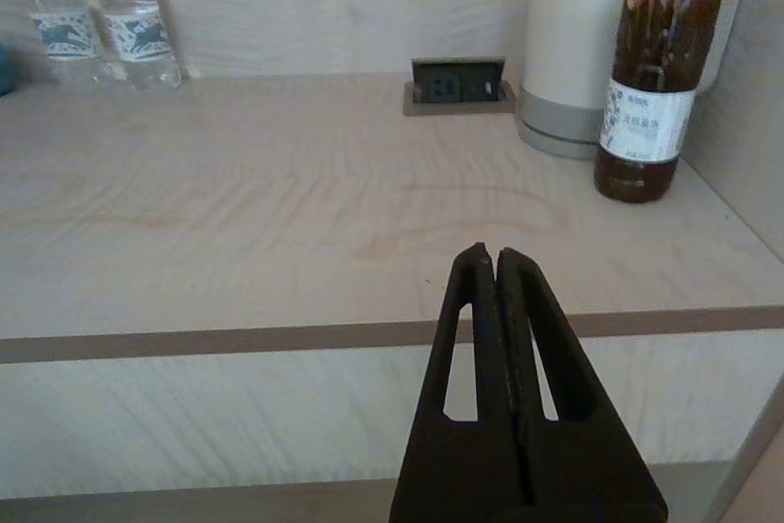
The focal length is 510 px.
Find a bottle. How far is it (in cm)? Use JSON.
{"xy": [665, 32], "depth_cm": 32.4}
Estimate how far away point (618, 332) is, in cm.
31.0
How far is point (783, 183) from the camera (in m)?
0.34
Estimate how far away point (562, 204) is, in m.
0.41
